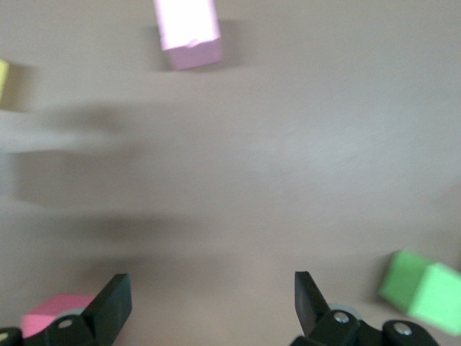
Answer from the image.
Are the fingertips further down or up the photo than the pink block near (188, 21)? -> Down
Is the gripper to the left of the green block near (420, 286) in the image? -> Yes
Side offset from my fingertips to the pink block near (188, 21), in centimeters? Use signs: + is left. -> 3.7
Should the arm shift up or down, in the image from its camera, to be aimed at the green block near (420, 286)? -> down
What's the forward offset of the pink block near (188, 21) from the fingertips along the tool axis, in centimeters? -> 17.5
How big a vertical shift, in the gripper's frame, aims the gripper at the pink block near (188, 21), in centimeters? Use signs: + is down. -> -21.3
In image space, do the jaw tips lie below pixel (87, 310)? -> No
